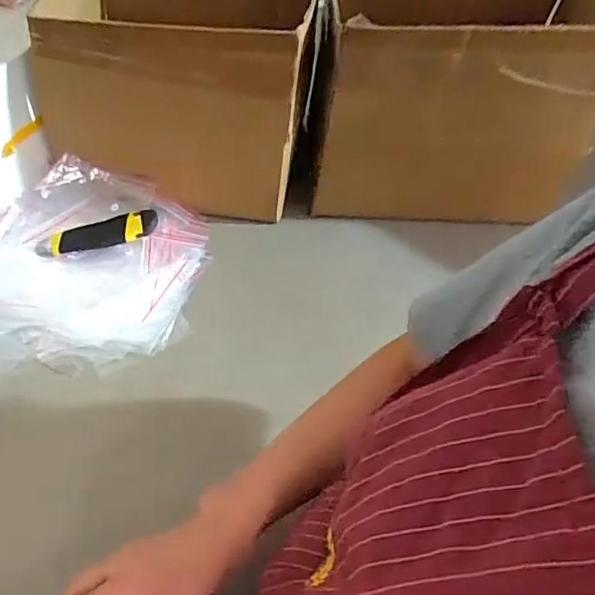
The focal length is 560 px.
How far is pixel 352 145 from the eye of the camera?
2.382 feet

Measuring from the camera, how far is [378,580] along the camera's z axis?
0.799ft

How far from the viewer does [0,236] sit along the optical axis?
68.8 cm

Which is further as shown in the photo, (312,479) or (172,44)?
(172,44)

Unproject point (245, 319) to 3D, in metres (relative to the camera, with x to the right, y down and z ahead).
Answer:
(-0.067, 0.029, 0.679)

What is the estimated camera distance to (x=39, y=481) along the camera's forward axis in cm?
48.0

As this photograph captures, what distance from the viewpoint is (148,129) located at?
677 millimetres

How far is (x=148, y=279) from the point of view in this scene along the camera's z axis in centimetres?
65.6

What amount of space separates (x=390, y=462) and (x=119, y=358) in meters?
0.409

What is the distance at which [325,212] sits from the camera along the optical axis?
79.1 centimetres

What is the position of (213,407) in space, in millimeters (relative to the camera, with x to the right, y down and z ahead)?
(-92, 119, 583)

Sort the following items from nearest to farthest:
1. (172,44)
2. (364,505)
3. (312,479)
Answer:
(364,505)
(312,479)
(172,44)

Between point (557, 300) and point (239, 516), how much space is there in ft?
0.917

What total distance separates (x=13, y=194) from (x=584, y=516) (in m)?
0.710

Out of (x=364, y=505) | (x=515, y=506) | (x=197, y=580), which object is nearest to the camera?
(x=515, y=506)

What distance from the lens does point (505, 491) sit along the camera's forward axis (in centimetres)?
23.0

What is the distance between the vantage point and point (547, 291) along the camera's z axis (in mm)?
276

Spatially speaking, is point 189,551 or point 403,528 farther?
point 189,551

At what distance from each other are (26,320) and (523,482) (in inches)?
22.21

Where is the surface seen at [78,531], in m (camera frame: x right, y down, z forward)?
(-0.201, 0.216, 0.469)

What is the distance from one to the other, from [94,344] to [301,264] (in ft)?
0.948

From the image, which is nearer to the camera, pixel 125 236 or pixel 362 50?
pixel 362 50

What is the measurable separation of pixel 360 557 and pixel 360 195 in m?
0.583
